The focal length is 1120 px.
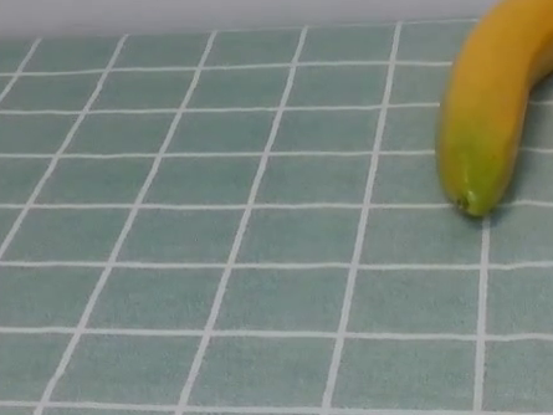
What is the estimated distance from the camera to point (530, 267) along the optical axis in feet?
1.277

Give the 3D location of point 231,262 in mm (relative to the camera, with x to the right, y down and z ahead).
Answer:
(-16, 20, 412)

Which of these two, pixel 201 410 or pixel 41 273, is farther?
pixel 41 273

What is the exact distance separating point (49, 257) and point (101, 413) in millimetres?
93

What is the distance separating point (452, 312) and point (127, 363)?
0.362 feet

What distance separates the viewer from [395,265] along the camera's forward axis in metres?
0.400

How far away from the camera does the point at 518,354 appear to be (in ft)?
1.157

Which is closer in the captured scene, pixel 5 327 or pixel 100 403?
pixel 100 403

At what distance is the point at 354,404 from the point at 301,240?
0.092m

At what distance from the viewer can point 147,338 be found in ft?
1.251

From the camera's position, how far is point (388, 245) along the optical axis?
410mm

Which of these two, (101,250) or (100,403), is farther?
(101,250)

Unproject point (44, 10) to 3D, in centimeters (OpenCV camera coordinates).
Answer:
(-11.8, -9.9, 58.3)

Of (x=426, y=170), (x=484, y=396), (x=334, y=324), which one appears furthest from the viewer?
(x=426, y=170)

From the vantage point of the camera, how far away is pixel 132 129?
0.502m

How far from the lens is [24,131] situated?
51.1 cm

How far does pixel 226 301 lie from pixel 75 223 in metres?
0.086

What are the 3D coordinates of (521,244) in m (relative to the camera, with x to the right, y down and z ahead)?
(0.088, 0.013, 0.401)

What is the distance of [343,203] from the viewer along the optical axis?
43.6 centimetres

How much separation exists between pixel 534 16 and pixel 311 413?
215 mm

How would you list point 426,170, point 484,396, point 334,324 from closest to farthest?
point 484,396, point 334,324, point 426,170

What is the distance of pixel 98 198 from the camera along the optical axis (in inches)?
18.09

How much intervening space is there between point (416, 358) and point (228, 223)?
4.27 inches
